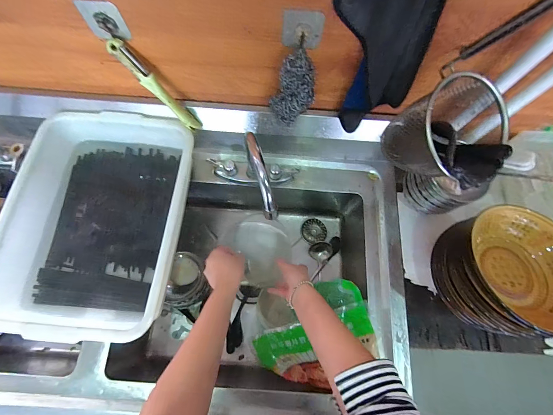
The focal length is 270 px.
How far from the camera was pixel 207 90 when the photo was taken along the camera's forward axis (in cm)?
51.6

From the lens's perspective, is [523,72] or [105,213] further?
[105,213]

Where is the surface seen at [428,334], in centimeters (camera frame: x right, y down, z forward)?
(29.8, 25.0, 53.6)

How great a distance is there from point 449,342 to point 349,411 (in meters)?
0.33

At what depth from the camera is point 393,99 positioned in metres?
0.41

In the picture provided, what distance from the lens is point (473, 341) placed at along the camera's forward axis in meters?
0.53

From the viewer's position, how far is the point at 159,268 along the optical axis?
0.45 metres

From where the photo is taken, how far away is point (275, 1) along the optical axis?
1.300ft

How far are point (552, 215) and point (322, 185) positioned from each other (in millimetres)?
449

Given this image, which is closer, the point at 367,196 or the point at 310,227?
the point at 367,196

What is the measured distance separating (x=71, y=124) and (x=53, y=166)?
93 millimetres

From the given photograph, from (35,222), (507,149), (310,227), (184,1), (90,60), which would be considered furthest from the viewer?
(310,227)

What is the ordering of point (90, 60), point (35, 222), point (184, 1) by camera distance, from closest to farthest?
point (184, 1) < point (90, 60) < point (35, 222)

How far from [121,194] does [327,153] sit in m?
0.47

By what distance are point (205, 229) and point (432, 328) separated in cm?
58.5

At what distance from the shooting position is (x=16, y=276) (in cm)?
49.4

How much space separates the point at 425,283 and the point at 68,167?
78.5 centimetres

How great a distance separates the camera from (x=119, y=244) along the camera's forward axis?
554mm

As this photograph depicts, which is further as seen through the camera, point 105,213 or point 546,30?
point 105,213

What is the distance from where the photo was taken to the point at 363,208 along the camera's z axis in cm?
61.5

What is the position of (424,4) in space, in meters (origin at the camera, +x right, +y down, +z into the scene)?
(0.165, -0.227, 0.305)

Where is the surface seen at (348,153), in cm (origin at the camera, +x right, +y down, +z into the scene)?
(17.0, -12.7, 64.6)

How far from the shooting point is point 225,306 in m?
0.45
